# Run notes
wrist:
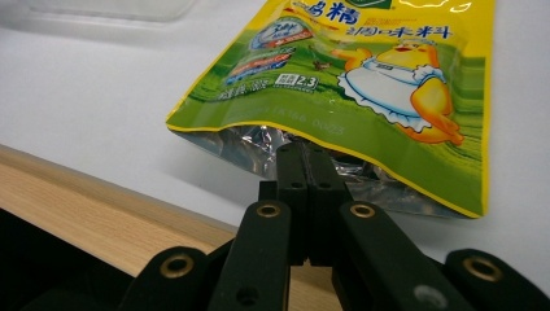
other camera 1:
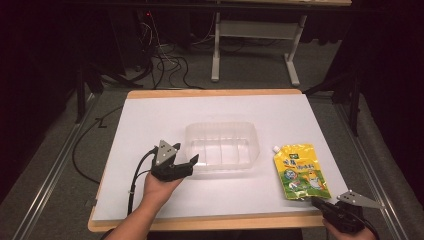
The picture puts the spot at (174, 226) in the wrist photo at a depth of 0.147 m.
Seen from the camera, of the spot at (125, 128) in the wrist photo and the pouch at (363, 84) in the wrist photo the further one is the spot at (125, 128) in the wrist photo.
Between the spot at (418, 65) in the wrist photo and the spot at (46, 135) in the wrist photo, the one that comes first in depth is the spot at (418, 65) in the wrist photo.
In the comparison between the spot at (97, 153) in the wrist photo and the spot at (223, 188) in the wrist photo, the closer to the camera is the spot at (223, 188) in the wrist photo.
